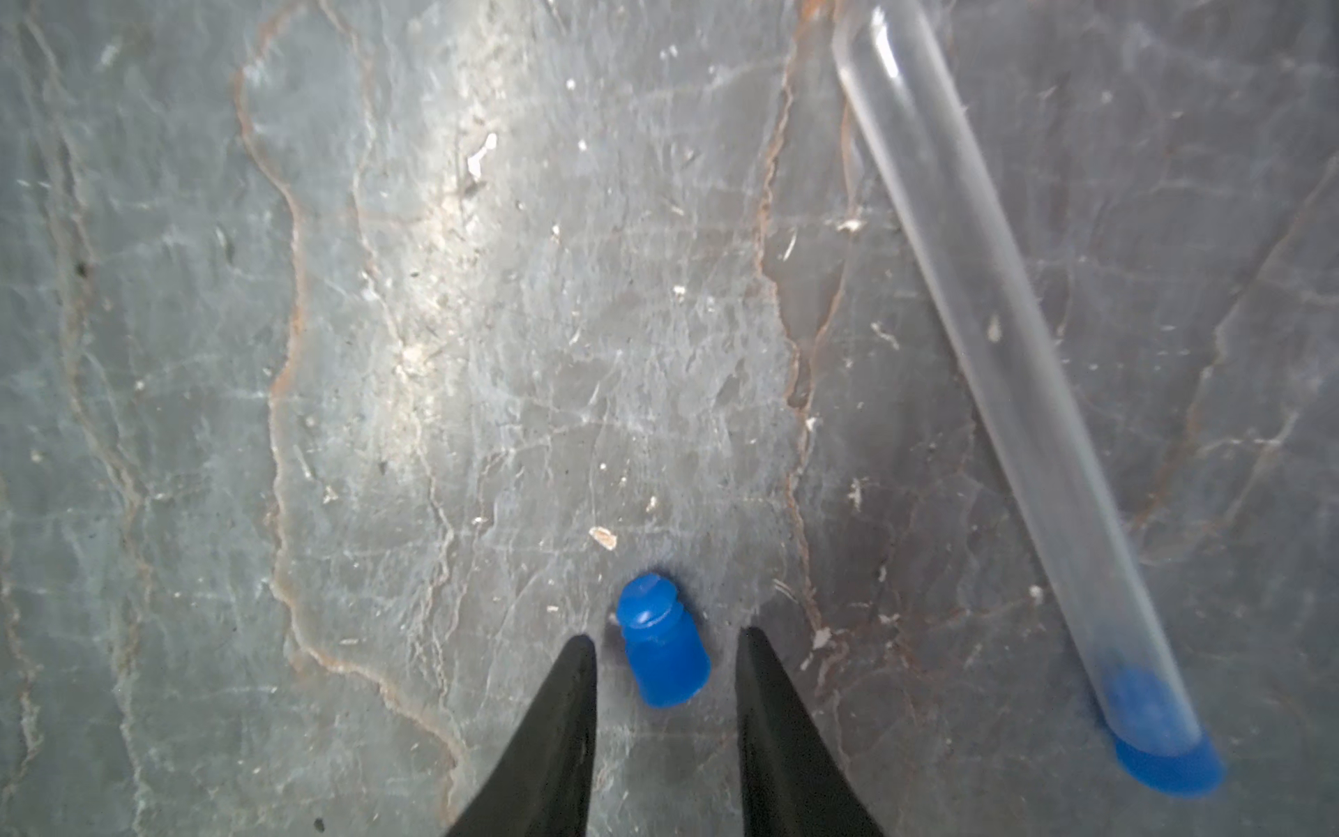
the loose stopper width estimate = 16 millimeters
camera-to-mat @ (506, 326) distance = 94 millimeters
measured depth of the loose stopper = 101 millimeters
